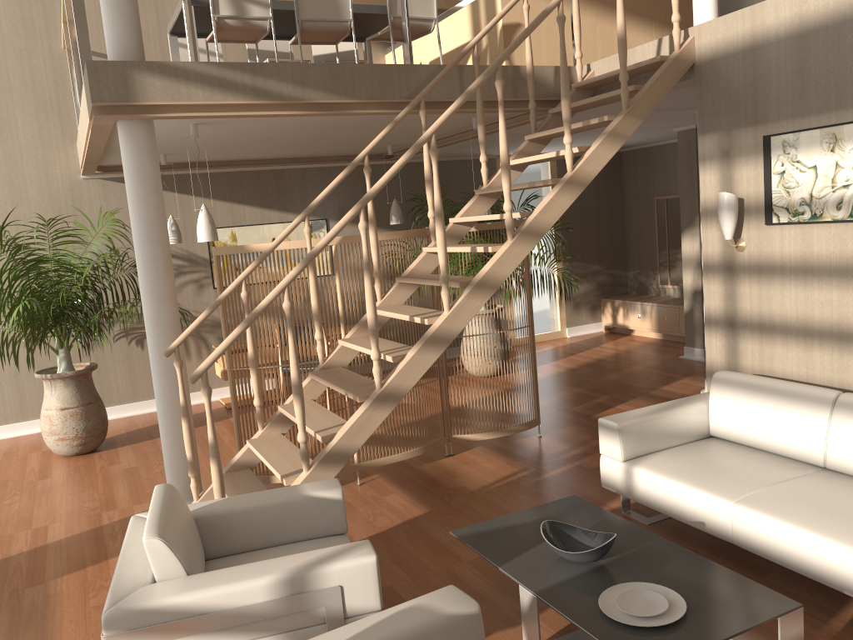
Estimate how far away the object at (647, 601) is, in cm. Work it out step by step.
Endpoints: (598, 601), (687, 608)
Real size ≈ 31.1 cm
Size in the image = √((687 − 598)² + (608 − 601)²) = 89 px
Focal length ≈ 740 px
Depth = focal length × real size ÷ size in the image = 740 × 31.1 ÷ 89 = 258.6 cm
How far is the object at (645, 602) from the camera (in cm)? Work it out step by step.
Endpoints: (615, 599), (668, 607)
Real size ≈ 18.4 cm
Size in the image = √((668 − 615)² + (607 − 599)²) = 54 px
Depth = focal length × real size ÷ size in the image = 740 × 18.4 ÷ 54 = 252.1 cm
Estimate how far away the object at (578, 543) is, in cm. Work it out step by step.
Endpoints: (540, 530), (612, 545)
Real size ≈ 29.5 cm
Size in the image = √((612 − 540)² + (545 − 530)²) = 74 px
Depth = focal length × real size ÷ size in the image = 740 × 29.5 ÷ 74 = 295.0 cm
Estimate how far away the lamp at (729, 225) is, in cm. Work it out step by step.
Endpoints: (727, 192), (737, 251)
Real size ≈ 34.6 cm
Size in the image = √((737 − 727)² + (251 − 192)²) = 60 px
Depth = focal length × real size ÷ size in the image = 740 × 34.6 ÷ 60 = 426.7 cm
